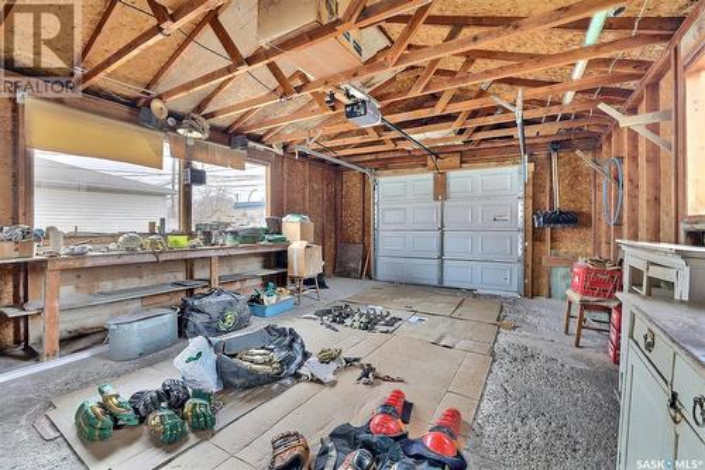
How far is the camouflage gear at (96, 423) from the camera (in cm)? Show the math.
Opposite edges: (94, 400), (94, 442)
Actual size ≈ 23.4 cm
Apparent size = 442 − 400 = 42 px
Focal length ≈ 300 px
Distance from the camera = focal length × actual size / apparent size = 300 × 23.4 / 42 = 167.1 cm
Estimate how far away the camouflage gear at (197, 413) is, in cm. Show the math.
Opposite edges: (199, 389), (199, 431)
Actual size ≈ 24.8 cm
Apparent size = 431 − 389 = 42 px
Distance from the camera = focal length × actual size / apparent size = 300 × 24.8 / 42 = 177.1 cm
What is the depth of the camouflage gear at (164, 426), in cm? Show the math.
Opposite edges: (146, 426), (187, 426)
Actual size ≈ 22.7 cm
Apparent size = 187 − 146 = 41 px
Distance from the camera = focal length × actual size / apparent size = 300 × 22.7 / 41 = 166.1 cm
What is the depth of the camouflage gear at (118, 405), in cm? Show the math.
Opposite edges: (103, 383), (131, 426)
Actual size ≈ 30.9 cm
Apparent size = √((131 − 103)² + (426 − 383)²) = 51 px
Distance from the camera = focal length × actual size / apparent size = 300 × 30.9 / 51 = 181.8 cm
